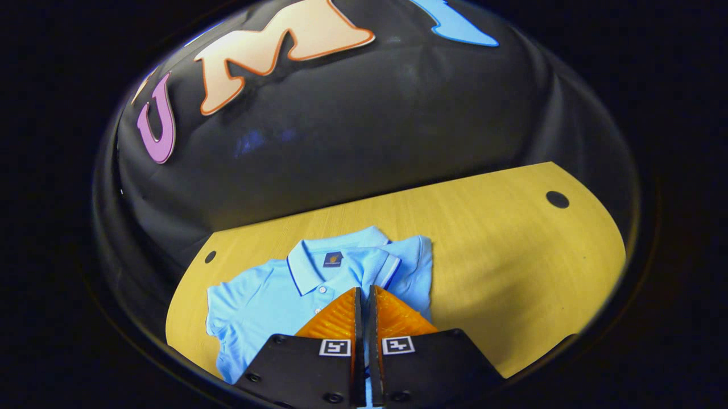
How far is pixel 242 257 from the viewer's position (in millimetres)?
319

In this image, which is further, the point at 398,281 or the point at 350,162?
the point at 350,162

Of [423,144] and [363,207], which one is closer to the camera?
[423,144]

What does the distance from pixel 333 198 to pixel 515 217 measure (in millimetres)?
340

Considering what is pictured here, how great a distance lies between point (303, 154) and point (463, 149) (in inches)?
11.71

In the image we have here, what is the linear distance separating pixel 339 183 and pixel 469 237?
0.824 ft

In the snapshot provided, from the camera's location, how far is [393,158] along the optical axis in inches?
12.20

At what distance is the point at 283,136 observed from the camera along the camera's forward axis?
27.0 cm

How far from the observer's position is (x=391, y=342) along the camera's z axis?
6.1 cm

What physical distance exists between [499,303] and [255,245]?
44.3 centimetres

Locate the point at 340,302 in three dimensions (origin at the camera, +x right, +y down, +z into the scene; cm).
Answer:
(-1.7, 7.6, 11.3)

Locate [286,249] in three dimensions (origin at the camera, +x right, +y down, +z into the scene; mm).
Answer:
(-144, 86, 308)

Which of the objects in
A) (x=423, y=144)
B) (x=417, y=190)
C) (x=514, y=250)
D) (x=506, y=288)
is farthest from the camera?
(x=417, y=190)

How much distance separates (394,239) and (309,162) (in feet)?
0.694

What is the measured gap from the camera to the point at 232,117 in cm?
22.8

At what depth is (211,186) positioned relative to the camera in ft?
1.035

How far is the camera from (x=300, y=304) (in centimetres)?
19.9

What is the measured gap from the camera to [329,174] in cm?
32.9

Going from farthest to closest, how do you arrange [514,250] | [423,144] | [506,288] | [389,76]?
1. [423,144]
2. [389,76]
3. [514,250]
4. [506,288]

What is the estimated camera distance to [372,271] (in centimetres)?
16.3

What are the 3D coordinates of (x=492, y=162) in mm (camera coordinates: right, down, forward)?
(277, -115, 309)

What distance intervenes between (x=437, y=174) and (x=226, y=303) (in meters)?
0.487

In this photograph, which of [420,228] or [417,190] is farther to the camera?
[417,190]
